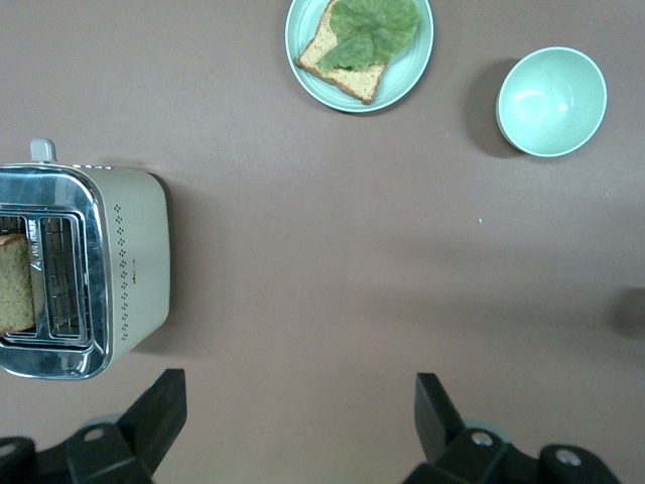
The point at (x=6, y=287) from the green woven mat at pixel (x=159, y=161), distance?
I can't see the green woven mat here.
